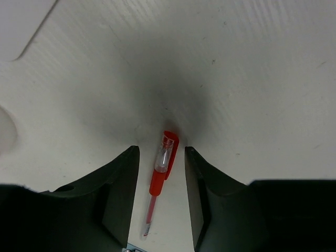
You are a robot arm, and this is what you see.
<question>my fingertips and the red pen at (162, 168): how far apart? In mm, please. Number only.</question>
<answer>18</answer>
